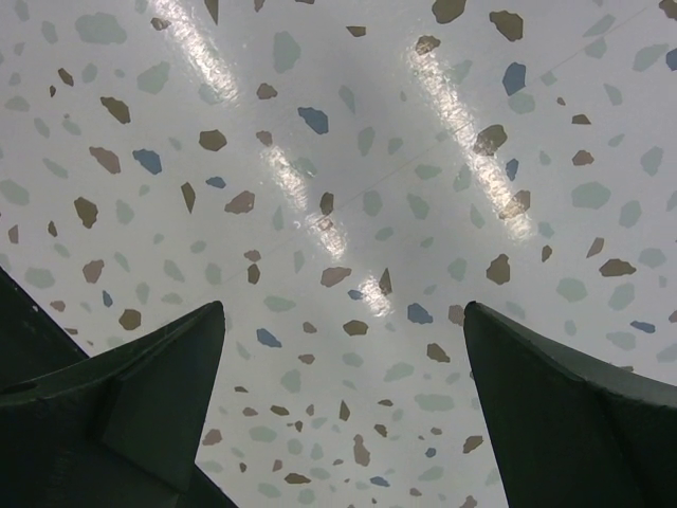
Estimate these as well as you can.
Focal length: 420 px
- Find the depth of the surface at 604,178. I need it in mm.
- Its depth is about 229 mm.
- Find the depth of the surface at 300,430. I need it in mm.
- Its depth is about 310 mm.
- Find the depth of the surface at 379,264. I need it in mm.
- Its depth is about 258 mm.
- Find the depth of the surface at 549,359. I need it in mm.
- Its depth is about 89 mm.
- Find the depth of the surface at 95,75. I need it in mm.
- Its depth is about 230 mm.
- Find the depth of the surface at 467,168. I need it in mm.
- Its depth is about 233 mm.
